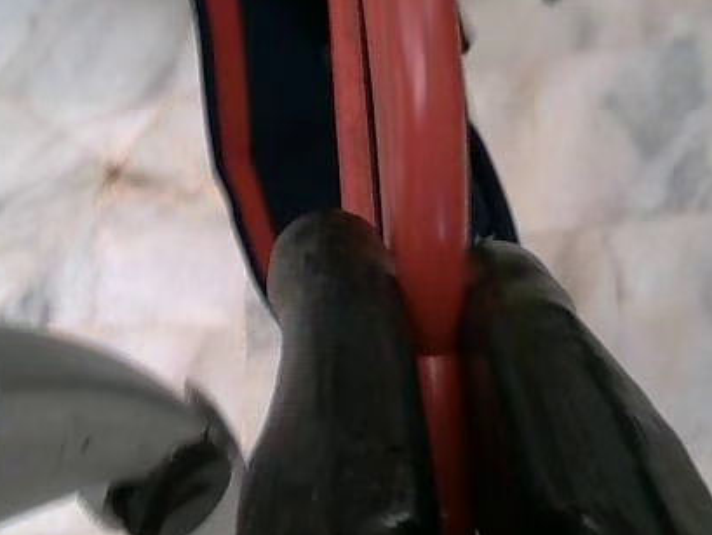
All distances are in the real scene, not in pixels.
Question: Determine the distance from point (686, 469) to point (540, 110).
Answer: Roughly 35.1 inches.

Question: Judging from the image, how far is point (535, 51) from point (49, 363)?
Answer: Roughly 32.0 inches.

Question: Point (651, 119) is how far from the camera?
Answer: Roughly 34.0 inches.

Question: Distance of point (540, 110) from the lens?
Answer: Roughly 35.5 inches.

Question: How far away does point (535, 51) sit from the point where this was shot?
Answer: Roughly 37.2 inches.

